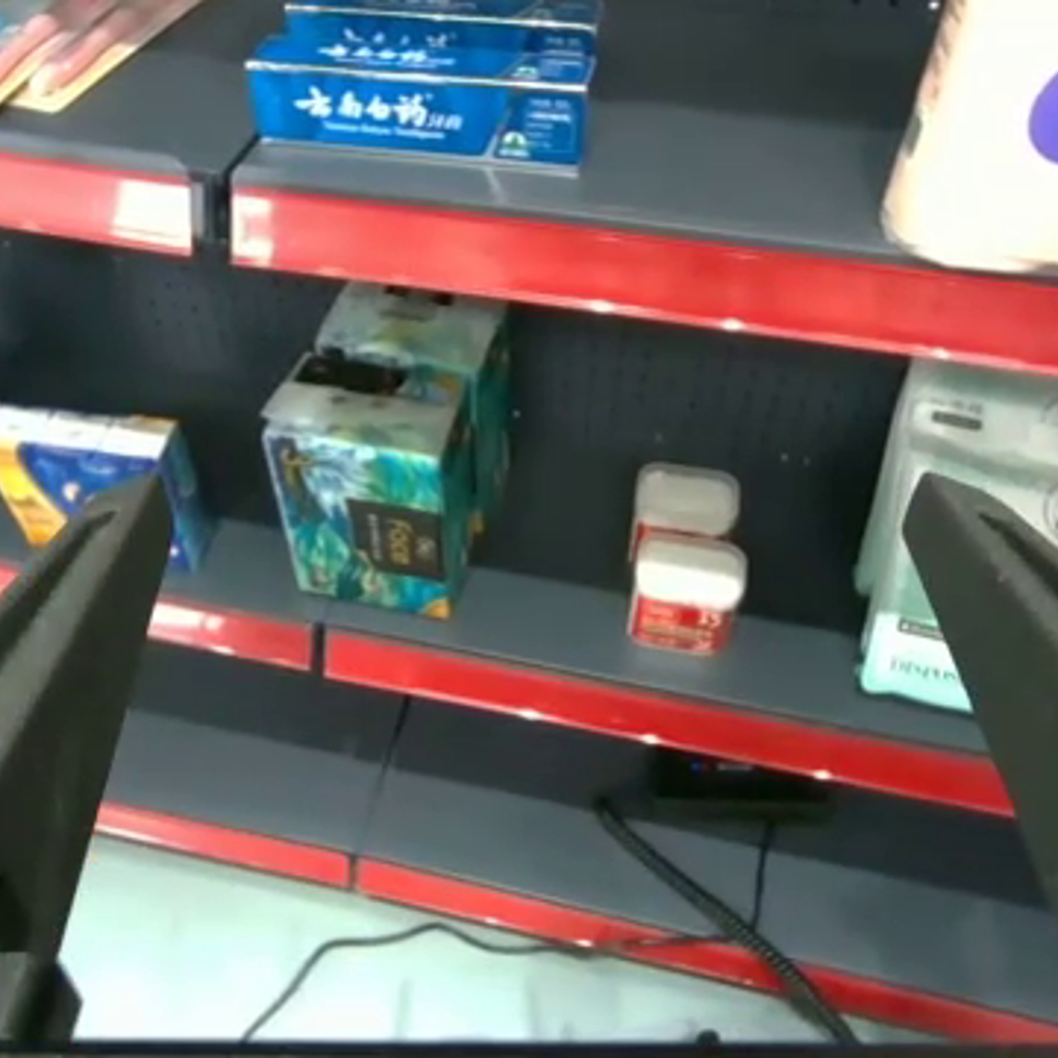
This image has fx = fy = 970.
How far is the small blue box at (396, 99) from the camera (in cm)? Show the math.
Actual span ≈ 17.5 cm
Edges: (252, 89), (583, 112)
Span in the image = √((583 - 252)² + (112 - 89)²) = 332 px
Distance = focal length · actual span / span in the image = 970 · 17.5 / 332 = 51.1 cm
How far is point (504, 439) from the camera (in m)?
0.857
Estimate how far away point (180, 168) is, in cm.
50.2
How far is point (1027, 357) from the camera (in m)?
0.465
